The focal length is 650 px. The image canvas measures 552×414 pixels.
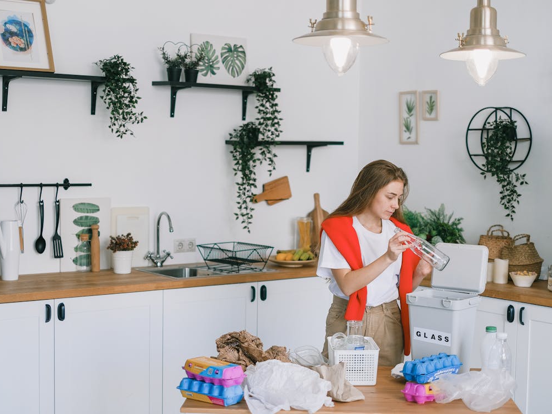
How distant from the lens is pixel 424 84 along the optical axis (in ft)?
15.0

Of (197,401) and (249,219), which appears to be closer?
(197,401)

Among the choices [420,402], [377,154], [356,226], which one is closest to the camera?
[420,402]

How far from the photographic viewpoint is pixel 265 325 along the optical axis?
13.3 ft

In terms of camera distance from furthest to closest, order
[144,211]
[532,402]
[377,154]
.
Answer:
[377,154]
[144,211]
[532,402]

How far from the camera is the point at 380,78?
4887mm

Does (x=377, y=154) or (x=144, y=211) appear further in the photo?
(x=377, y=154)

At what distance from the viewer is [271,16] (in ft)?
15.1

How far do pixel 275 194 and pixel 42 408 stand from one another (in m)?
2.11

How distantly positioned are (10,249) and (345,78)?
2.72 m

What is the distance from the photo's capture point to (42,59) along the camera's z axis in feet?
12.2

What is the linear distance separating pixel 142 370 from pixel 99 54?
1.89 meters

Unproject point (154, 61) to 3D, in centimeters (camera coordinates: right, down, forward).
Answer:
(-77, -93, 416)

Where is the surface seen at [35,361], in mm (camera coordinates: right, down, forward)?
(-1205, 774, 3267)

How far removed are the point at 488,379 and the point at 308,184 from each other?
112 inches

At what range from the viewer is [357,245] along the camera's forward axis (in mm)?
2789

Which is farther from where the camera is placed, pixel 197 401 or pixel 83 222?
pixel 83 222

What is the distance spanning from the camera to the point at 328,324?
2.96m

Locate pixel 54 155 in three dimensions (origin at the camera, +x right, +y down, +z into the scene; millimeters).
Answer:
(-1316, -303, 3871)

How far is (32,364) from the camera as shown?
326cm

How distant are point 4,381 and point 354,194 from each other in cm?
193

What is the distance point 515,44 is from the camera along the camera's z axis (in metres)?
4.03

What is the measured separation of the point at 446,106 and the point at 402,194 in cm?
182
